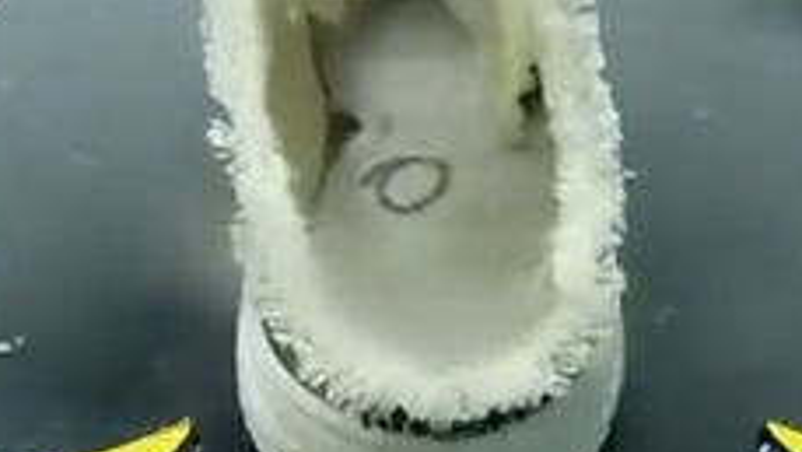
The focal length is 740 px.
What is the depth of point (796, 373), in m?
0.16
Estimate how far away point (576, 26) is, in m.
0.14
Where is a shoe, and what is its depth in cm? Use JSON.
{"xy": [425, 422], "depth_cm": 9.8}
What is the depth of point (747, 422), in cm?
14.6
